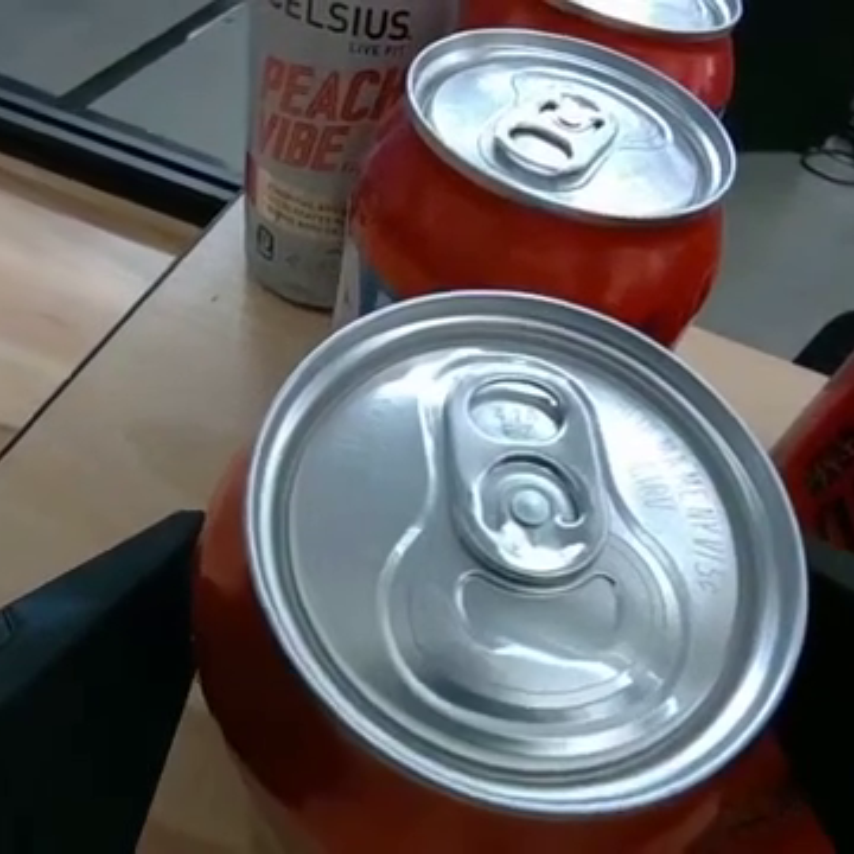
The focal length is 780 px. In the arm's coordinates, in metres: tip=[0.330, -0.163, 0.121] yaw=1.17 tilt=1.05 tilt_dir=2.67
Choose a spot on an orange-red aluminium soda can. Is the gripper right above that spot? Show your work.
Orange-red aluminium soda can: at (520, 558)
Going straight down, the gripper lands at: (484, 552)
Gap right in the picture ~ -0.005 m (measured in the arm's xy plane; from this camera angle, the point appears right of the landing spot)
Gap up in the picture ~ -0.021 m
Picture right, in the arm's axes = (cos(yaw), sin(yaw)) = (cos(1.17), sin(1.17)) = (0.390, 0.921)
Picture up, in the arm's axes = (-sin(yaw), cos(yaw)) = (-0.921, 0.390)
Move = gap right * picture right + gap up * picture up = -0.005 * (0.390, 0.921) + (-0.021) * (-0.921, 0.390) = (0.017, -0.013) m
Target = tip + move = (0.330, -0.163) + (0.017, -0.013) = (0.347, -0.176) m
Distance to move = sqrt(0.017**2 + (-0.013)**2) = 0.021 m
Lined up (within 0.02 m)? 0.021 >= 0.02, so no
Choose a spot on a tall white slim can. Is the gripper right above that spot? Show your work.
Tall white slim can: at (321, 129)
Going straight down, the gripper lands at: (484, 552)
Gap right in the picture ~ -0.032 m
Gap up in the picture ~ 0.135 m
Picture right, in the arm's axes = (cos(yaw), sin(yaw)) = (cos(1.17), sin(1.17)) = (0.390, 0.921)
Picture up, in the arm's axes = (-sin(yaw), cos(yaw)) = (-0.921, 0.390)
Move = gap right * picture right + gap up * picture up = -0.032 * (0.390, 0.921) + 0.135 * (-0.921, 0.390) = (-0.137, 0.023) m
Target = tip + move = (0.330, -0.163) + (-0.137, 0.023) = (0.193, -0.140) m
Distance to move = sqrt((-0.137)**2 + 0.023**2) = 0.139 m
Lined up (within 0.02 m)? 0.139 >= 0.02, so no
